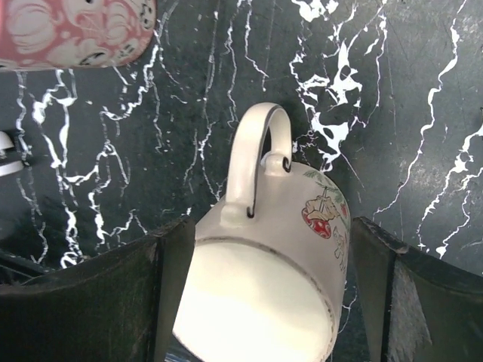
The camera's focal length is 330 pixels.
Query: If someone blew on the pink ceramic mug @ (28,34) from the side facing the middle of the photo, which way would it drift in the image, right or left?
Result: Left
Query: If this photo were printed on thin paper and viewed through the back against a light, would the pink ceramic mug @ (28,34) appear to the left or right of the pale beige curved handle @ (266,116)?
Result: Right
